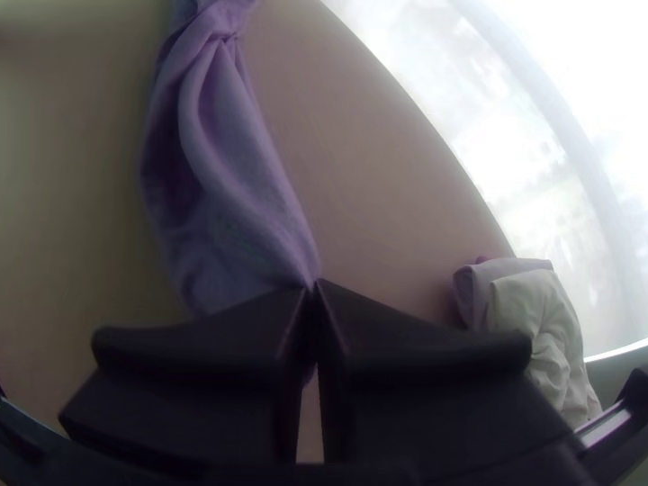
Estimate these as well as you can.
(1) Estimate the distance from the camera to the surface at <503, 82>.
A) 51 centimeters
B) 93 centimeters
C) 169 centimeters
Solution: A) 51 centimeters
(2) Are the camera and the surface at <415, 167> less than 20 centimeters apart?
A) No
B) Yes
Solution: A) No
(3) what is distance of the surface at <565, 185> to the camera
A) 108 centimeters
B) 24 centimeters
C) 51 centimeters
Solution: C) 51 centimeters
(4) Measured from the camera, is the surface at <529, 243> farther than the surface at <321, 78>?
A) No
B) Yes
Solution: B) Yes
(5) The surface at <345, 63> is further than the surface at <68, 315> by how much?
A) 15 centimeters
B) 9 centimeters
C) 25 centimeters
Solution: C) 25 centimeters
